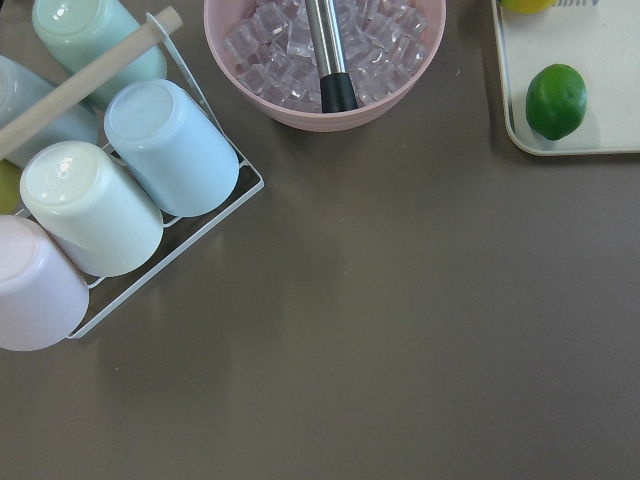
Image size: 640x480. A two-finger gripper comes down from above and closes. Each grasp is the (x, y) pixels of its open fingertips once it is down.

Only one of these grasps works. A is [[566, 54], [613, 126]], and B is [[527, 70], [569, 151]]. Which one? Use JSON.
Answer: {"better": "B", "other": "misses"}

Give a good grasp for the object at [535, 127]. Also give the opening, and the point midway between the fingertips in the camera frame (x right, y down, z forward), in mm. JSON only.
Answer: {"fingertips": [[540, 67], [558, 151]], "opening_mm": 87, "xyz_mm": [217, -127, 440]}

